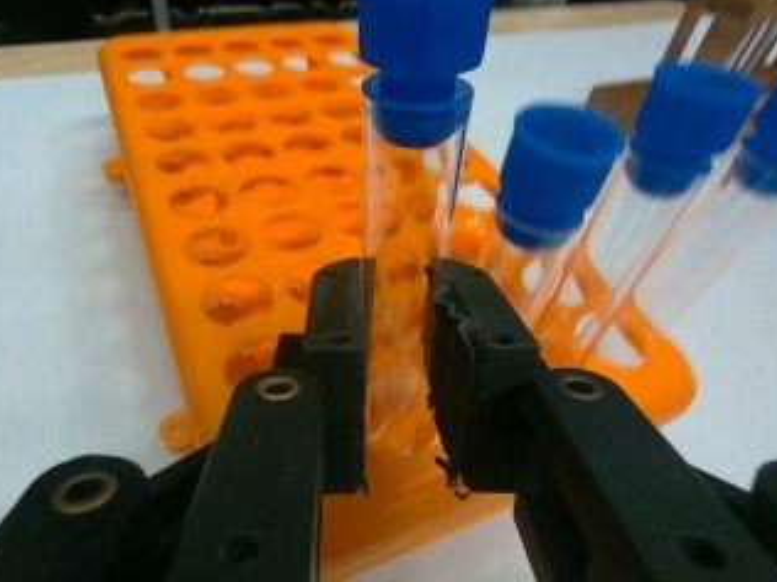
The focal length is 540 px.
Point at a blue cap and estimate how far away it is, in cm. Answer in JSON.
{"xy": [699, 101], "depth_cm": 8.2}
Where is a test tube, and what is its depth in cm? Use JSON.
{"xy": [424, 30], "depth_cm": 5.5}
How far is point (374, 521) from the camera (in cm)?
9.6
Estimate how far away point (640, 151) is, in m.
0.093
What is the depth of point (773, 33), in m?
0.286
